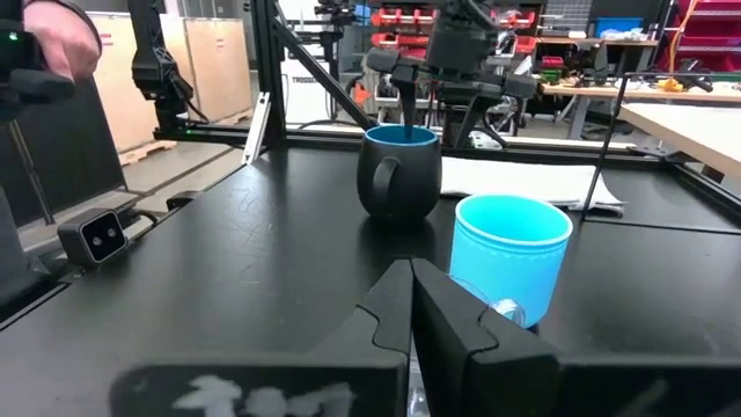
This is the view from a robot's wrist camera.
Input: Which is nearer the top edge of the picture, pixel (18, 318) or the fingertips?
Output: The fingertips
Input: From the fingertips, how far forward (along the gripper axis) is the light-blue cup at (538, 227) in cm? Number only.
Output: 19.1
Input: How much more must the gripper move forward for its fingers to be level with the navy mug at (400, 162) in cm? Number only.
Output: 30.8
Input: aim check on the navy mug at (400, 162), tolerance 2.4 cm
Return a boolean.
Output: False
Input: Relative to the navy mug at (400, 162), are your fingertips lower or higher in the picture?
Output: Lower
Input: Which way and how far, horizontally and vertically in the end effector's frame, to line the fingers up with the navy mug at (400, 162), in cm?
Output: right 2.0, then down 4.0
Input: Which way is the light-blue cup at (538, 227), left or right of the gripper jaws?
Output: right
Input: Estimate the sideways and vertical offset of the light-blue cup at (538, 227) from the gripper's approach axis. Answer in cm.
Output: right 12.9, then down 6.7
